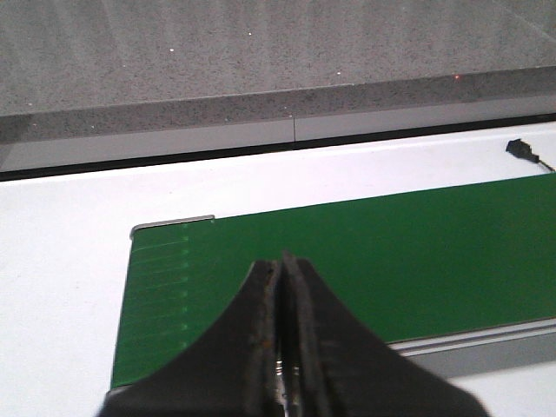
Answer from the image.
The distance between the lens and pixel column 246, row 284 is 10.0 cm.
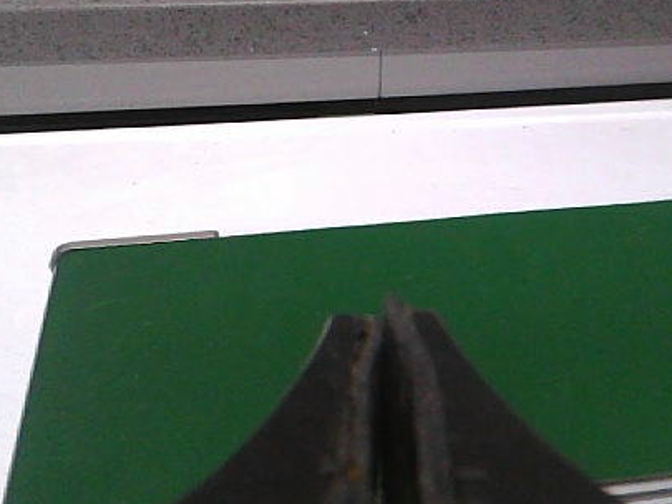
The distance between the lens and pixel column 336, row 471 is 7.3 cm.
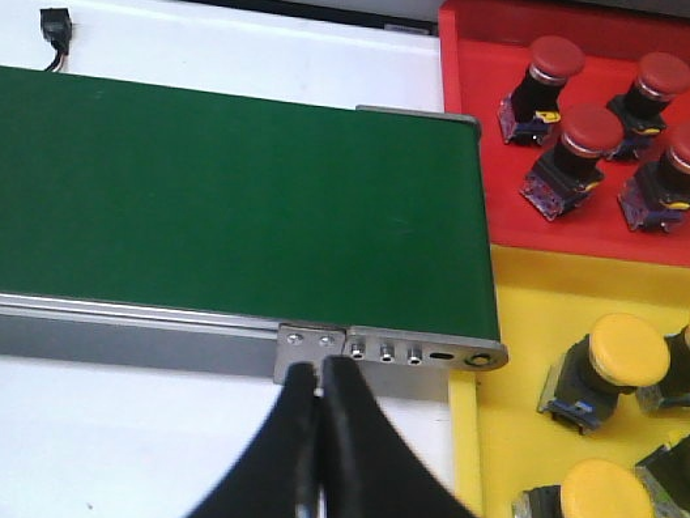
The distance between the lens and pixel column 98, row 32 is 49.9 cm.
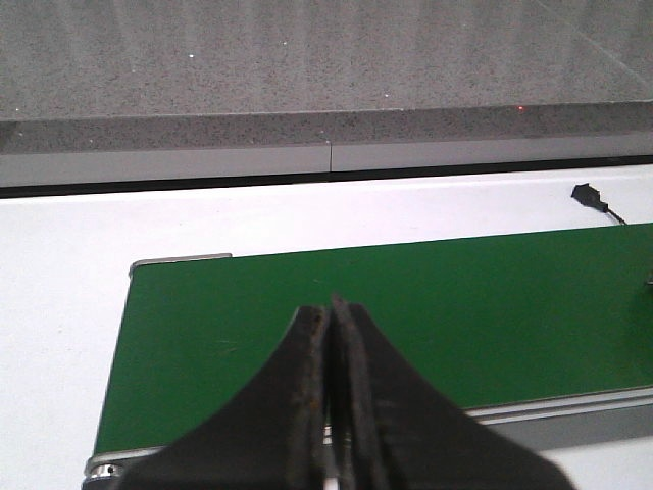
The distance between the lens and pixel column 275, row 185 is 59.7 cm.
